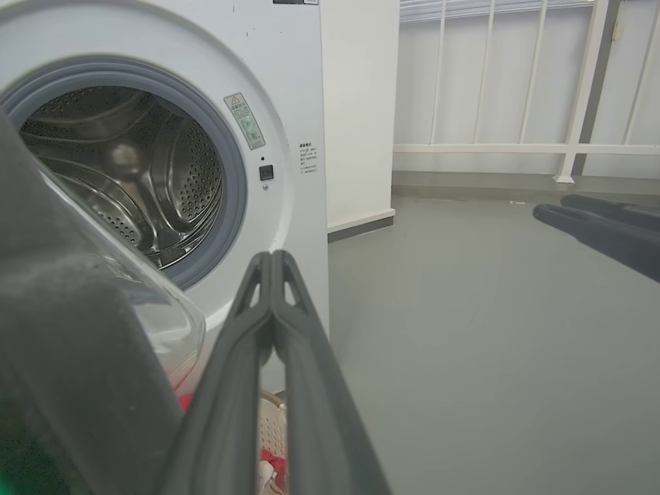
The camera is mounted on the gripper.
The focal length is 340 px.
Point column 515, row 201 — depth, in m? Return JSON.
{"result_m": 1.717}
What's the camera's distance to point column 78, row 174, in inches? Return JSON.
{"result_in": 26.3}
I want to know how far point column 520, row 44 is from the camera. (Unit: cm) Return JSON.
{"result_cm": 159.0}
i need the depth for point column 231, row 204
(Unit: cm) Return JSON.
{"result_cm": 50.1}
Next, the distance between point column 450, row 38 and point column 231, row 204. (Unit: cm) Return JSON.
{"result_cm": 166.8}
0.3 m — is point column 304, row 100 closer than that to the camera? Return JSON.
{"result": false}
